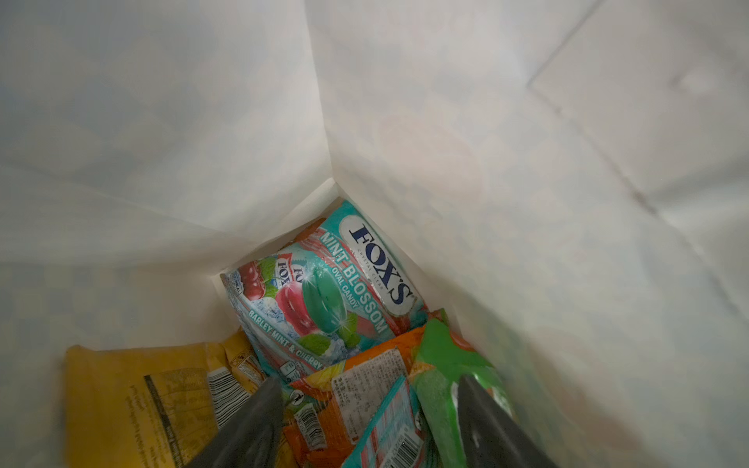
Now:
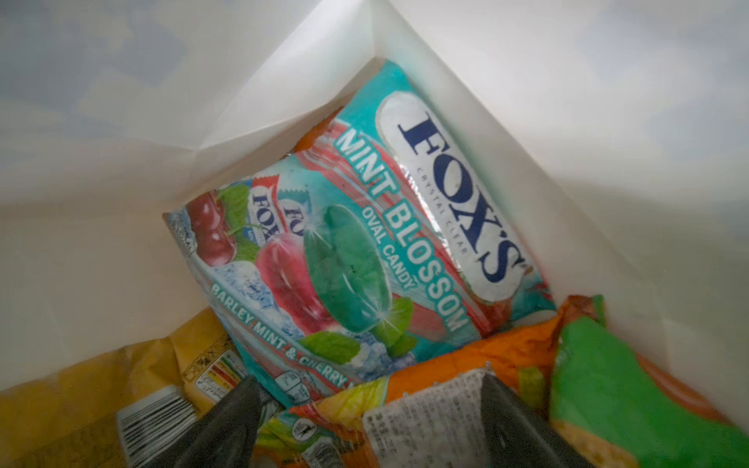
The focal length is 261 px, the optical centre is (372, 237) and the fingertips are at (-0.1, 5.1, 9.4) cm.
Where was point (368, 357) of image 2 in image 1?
[334, 349]
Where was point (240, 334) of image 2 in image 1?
[262, 340]
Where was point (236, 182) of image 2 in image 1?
[268, 256]
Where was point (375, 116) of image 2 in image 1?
[338, 226]
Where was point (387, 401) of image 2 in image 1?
[344, 370]
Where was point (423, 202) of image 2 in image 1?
[361, 265]
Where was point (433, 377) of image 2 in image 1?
[369, 356]
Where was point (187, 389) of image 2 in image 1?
[233, 370]
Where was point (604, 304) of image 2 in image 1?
[445, 313]
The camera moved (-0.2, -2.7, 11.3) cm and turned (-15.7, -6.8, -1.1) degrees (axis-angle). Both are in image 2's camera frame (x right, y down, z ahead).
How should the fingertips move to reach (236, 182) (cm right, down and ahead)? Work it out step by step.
In image 1: (268, 256)
Lens distortion: small
Without the rotation = (268, 256) rotated by (15.7, 6.8, 1.1) degrees = (301, 183)
Shift in x = 301 − 236 = 65 px
Pixels from centre = 301 − 372 = -71 px
Depth = (focal length × move right − pixels from centre × move ahead) ÷ shift = (261 × (-0.2) − (-71) × 11.3) ÷ 65 = (-52.2 − (-802.3)) ÷ 65 = 750.1 ÷ 65 = 11.5 cm
Right of the camera = (x − centre x) × depth ÷ focal length = (236 − 372) × 11.5 ÷ 261 = -6.0 cm
Down from the camera = (y − centre y) × depth ÷ focal length = (182 − 237) × 11.5 ÷ 261 = -2.4 cm
Offset = (right, down, depth) − fingertips = (-6.0, -2.4, 11.5) − (-0.1, 5.1, 9.4) = (-5.9, -7.5, 2.1) cm
Is that point where the fingertips would close? no
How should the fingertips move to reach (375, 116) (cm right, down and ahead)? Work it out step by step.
In image 1: (338, 226)
Lens distortion: small, but non-square pixels can throw off triangulation
Depth ≈ 10.2 cm
Right of the camera ≈ 0.1 cm
Down from the camera ≈ -4.5 cm
Offset = (right, down, depth) − fingertips = (0.1, -4.5, 10.2) − (-0.1, 5.1, 9.4) = (0.2, -9.6, 0.8) cm
Is that point where the fingertips would close? no
